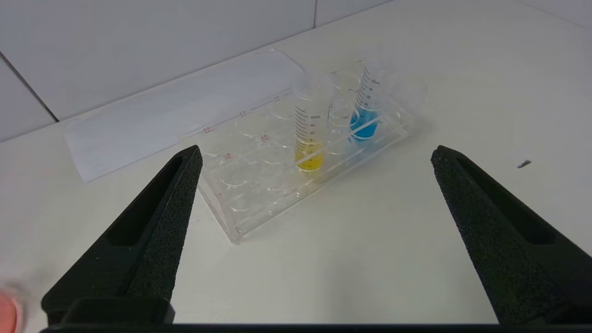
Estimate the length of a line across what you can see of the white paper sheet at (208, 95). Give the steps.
Physical size: about 30.6 cm
Opposite edges: (71, 154), (290, 60)
Size in the image = sqrt((290 - 71)^2 + (154 - 60)^2) = 238 px
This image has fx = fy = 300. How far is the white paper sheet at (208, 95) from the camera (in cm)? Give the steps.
Distance = focal length * physical size / size in the image = 300 * 30.6 / 238 = 38.6 cm
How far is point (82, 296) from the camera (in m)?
0.06
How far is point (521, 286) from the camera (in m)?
0.07
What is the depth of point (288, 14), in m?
0.47
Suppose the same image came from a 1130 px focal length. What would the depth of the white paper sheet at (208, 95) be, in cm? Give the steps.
Distance = focal length * physical size / size in the image = 1130 * 30.6 / 238 = 145.3 cm
